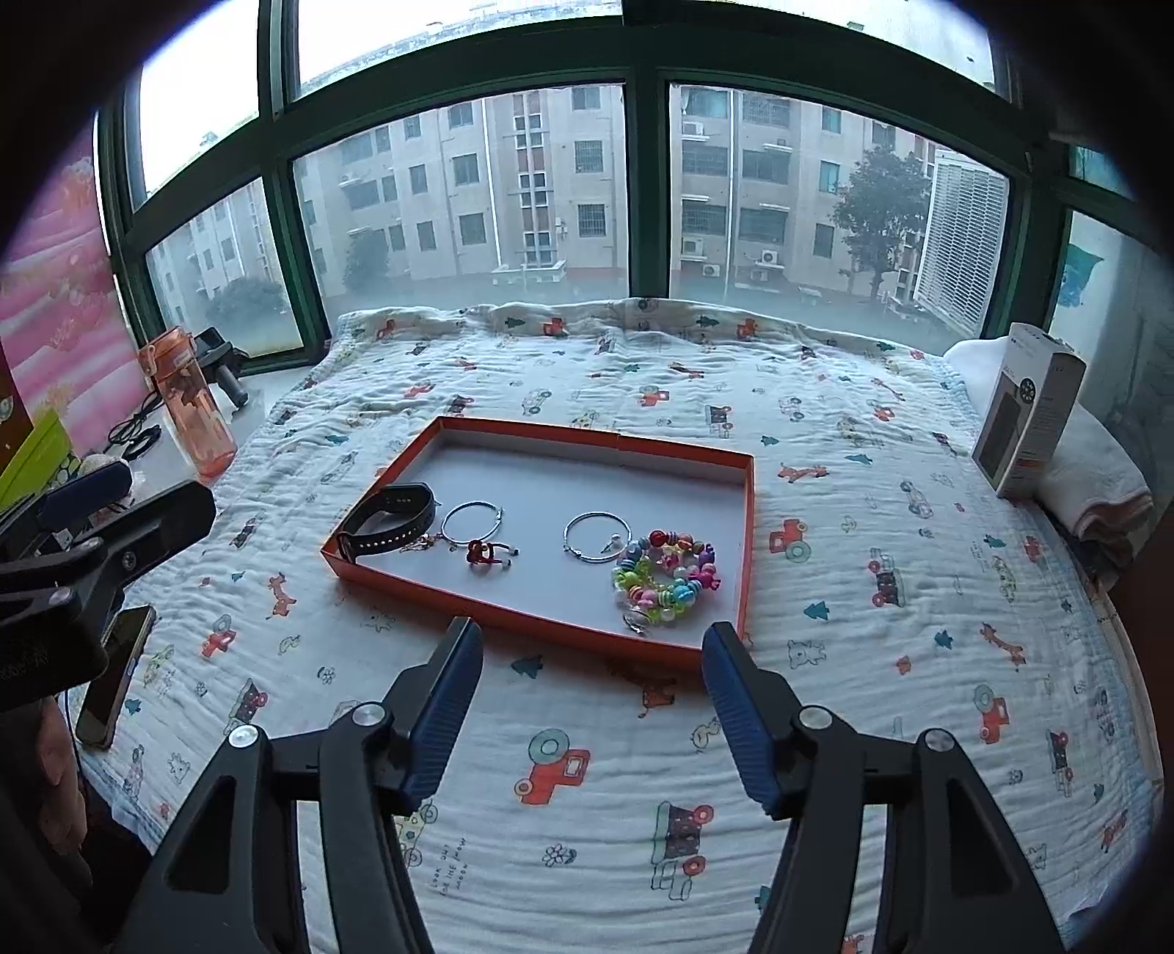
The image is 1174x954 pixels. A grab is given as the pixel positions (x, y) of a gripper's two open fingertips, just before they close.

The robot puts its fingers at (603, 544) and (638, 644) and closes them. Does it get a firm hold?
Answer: No

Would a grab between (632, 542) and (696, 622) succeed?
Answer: Yes

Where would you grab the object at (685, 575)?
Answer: [[630, 538], [704, 625]]

